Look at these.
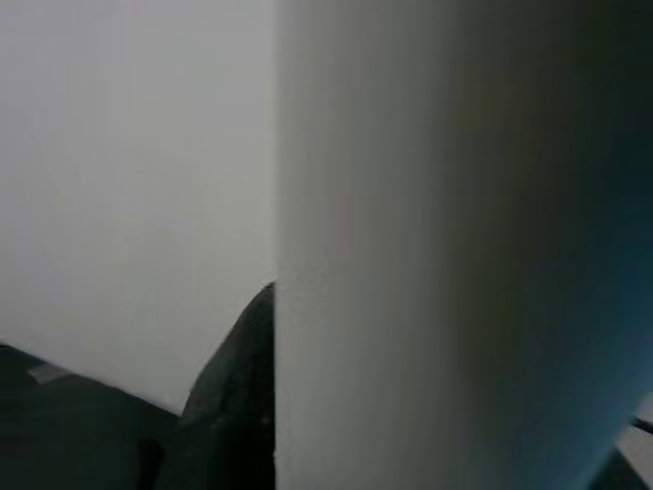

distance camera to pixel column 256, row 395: 6.6 cm
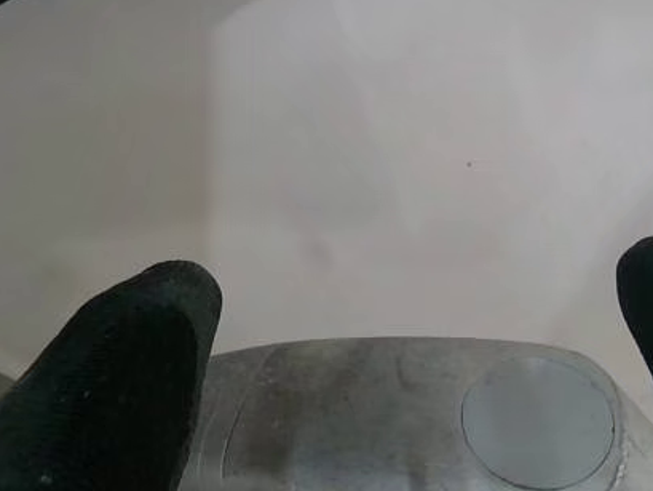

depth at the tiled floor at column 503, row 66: 33.1 cm
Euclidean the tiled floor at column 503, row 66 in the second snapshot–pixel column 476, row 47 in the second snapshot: 1.9 cm
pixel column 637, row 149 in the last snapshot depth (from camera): 35.7 cm
